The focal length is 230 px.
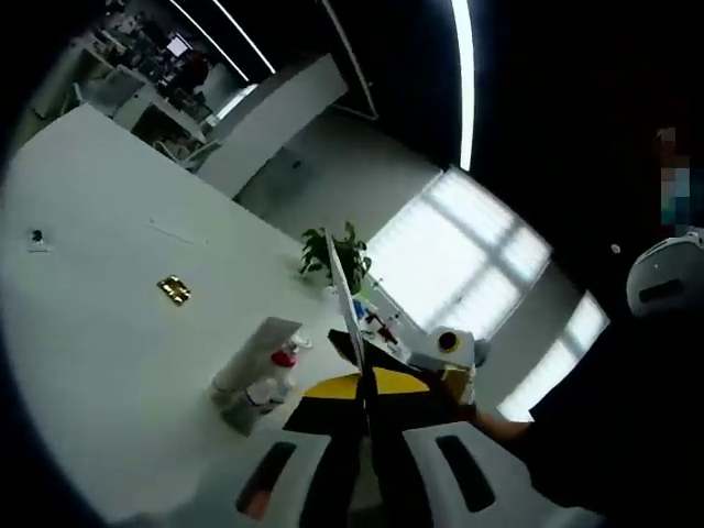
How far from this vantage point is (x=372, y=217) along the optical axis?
9.210ft

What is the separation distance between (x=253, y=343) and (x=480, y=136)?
279.9cm

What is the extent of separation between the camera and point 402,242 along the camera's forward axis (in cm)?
267.0

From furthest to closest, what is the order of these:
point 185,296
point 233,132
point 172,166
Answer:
point 233,132 > point 172,166 > point 185,296

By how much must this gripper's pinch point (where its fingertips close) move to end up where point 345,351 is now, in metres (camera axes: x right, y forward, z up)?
(-0.008, 0.084, -0.032)

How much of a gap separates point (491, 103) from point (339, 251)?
205.9 cm

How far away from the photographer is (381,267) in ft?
8.77

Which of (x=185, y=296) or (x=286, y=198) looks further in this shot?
(x=286, y=198)

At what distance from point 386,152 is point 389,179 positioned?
1.628ft

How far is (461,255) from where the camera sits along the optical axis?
7.974 feet

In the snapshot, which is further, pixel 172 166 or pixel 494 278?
pixel 494 278

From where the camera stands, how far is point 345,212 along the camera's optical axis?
2.91 m

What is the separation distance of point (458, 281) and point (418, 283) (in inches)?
17.57

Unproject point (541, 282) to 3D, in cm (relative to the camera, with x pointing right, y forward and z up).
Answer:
(208.4, 201.4, -20.4)

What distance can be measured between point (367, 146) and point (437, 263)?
195.4 cm

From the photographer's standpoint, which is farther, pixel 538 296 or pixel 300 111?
pixel 300 111

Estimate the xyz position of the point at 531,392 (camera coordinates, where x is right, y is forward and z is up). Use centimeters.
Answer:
(194.6, 174.3, -142.4)

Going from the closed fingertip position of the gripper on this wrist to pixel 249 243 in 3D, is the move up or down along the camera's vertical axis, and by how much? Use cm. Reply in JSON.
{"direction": "up", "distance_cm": 13.5}

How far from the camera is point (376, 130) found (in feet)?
10.37

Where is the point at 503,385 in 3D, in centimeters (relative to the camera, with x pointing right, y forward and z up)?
(157.8, 189.6, -130.9)

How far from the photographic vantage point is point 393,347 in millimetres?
1468

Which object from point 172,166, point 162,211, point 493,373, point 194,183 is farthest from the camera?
point 493,373

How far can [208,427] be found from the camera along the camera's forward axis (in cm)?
20.6

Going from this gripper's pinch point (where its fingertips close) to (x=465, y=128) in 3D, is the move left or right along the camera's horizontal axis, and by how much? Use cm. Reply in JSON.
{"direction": "right", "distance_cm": 103.5}

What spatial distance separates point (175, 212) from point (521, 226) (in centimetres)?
307.4

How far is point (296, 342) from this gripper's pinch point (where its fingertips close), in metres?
0.19

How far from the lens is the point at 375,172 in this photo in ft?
9.69
